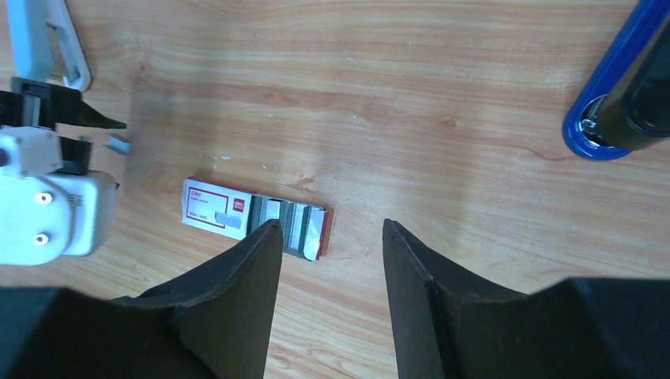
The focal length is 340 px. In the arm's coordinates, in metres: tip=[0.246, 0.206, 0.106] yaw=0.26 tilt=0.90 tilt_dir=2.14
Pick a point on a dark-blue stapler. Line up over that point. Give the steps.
Dark-blue stapler: pixel (600, 88)
Where the gripper would land: (374, 208)
Offset right in the image ≈ 0.127 m
Offset up in the image ≈ 0.069 m
Image right, in the arm's axes = (cos(yaw), sin(yaw)) = (cos(0.26), sin(0.26)) = (0.966, 0.257)
Image up, in the arm's axes = (-sin(yaw), cos(yaw)) = (-0.257, 0.966)
Move = offset right × image right + offset up × image up = 0.127 × (0.966, 0.257) + 0.069 × (-0.257, 0.966) = (0.105, 0.099) m
Target = tip + move = (0.246, 0.206) + (0.105, 0.099) = (0.351, 0.305) m
Length of the move = √(0.105² + 0.099²) = 0.144 m
Lined up to begin with (within 0.02 m)? 0.144 ≥ 0.02, so no
